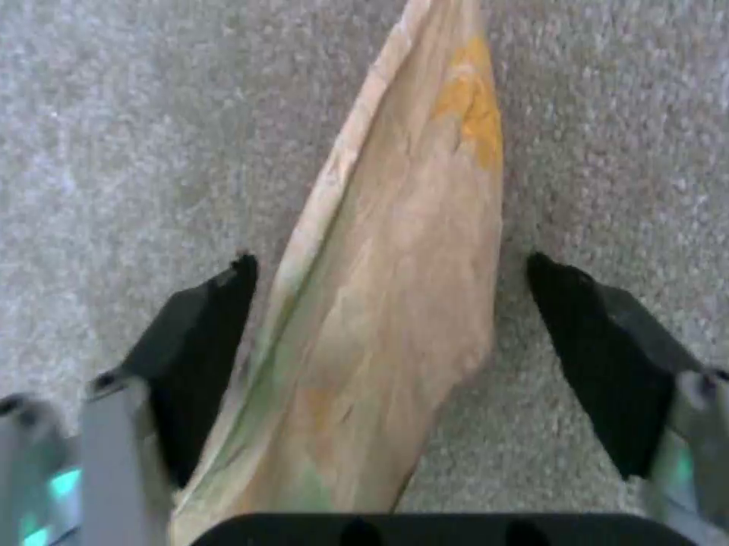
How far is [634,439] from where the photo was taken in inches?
3.25

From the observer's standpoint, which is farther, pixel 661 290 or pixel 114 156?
pixel 114 156

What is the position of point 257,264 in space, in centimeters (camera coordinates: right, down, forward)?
(-3.9, -0.3, 13.3)

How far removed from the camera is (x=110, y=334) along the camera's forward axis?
14.7cm

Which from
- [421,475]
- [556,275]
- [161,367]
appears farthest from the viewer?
[421,475]

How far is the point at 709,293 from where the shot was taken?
112 millimetres

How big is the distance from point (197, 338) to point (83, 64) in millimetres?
108

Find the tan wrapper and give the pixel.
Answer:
(394, 304)

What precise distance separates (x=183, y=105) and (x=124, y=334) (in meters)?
0.072

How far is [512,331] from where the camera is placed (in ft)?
0.401

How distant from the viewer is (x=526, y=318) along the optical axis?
121mm

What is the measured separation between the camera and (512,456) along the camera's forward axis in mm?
126

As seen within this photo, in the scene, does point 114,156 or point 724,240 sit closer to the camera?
point 724,240

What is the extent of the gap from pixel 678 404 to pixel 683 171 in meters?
0.067

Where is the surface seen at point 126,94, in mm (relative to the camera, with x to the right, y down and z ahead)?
(-89, -51, 136)

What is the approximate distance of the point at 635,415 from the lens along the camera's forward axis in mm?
82

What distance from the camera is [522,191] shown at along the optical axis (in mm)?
118
